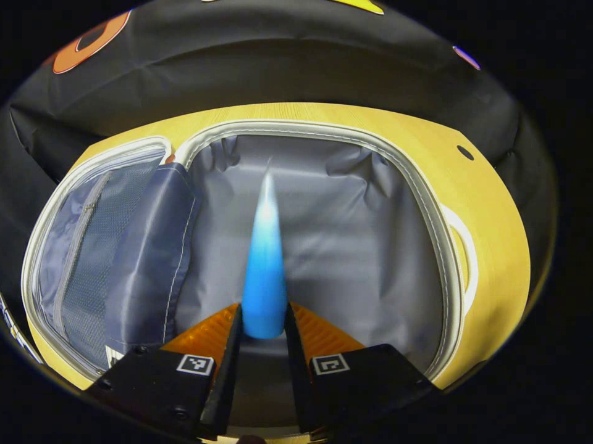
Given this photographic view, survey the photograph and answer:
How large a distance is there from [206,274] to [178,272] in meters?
0.03

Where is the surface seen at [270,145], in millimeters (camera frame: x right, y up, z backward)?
(-23, 84, -177)

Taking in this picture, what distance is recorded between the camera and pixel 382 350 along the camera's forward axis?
0.07 meters

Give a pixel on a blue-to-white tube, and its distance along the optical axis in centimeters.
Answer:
[264, 258], 13.3 centimeters

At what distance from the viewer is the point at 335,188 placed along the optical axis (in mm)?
199

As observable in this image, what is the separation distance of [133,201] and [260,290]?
0.454 feet

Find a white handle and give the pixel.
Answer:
[473, 267]

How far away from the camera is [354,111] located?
324 millimetres

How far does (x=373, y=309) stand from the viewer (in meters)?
0.14

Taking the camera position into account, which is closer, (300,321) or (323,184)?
(300,321)

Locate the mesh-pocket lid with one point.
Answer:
[84,246]

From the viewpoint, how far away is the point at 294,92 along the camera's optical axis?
0.31 metres

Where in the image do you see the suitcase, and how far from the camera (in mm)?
(430, 204), 125 mm

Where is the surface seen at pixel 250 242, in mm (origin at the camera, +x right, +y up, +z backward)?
(-37, -19, -157)

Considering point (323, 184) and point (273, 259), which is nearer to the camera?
point (273, 259)

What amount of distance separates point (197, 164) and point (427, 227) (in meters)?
0.20

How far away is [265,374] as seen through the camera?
10.1 cm

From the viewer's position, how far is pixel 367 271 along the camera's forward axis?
0.16m

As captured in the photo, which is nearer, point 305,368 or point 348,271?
point 305,368

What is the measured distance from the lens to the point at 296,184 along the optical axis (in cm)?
19.9

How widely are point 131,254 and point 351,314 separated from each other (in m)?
0.16
